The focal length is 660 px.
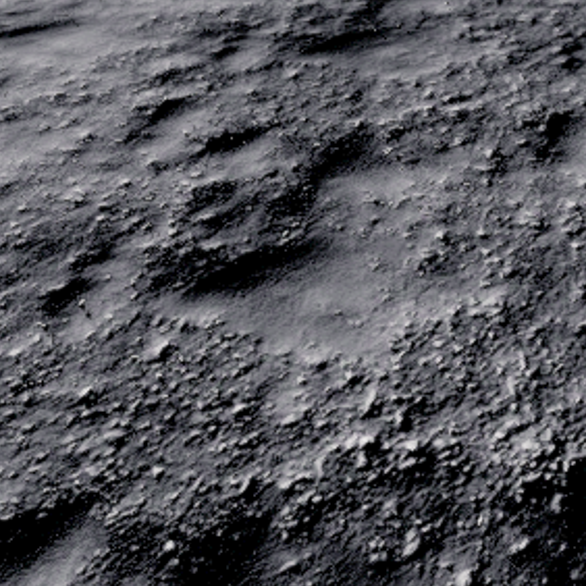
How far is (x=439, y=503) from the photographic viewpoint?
3809 mm

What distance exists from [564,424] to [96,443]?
9.89 feet

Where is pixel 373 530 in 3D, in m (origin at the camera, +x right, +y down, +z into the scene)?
(0.48, 1.39, 3.78)

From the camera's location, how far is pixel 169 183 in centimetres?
654

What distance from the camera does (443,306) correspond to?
4903 mm

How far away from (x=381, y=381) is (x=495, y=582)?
152 centimetres

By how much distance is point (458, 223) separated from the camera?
5565mm

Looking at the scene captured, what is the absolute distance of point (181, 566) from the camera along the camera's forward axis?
3.86 meters

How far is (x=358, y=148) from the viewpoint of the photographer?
6.57m

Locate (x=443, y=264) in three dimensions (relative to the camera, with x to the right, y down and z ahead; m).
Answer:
(1.23, -0.22, 5.22)

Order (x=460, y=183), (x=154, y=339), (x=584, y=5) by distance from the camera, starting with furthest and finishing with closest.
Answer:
(x=584, y=5), (x=460, y=183), (x=154, y=339)

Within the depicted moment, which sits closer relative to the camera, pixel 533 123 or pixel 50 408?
pixel 50 408

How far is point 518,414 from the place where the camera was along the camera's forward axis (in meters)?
4.13

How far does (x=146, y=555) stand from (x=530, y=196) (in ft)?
13.7

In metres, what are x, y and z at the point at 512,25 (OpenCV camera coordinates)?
(2.80, -3.36, 8.17)

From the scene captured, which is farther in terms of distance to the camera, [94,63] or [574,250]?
[94,63]

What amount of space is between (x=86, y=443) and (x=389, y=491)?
199cm

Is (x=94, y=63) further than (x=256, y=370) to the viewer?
Yes

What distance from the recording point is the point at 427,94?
23.5 ft

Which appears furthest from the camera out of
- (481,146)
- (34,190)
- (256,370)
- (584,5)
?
(584,5)

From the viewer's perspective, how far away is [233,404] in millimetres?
4568

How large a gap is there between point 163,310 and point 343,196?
1.90 m

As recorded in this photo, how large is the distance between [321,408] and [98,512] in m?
1.46
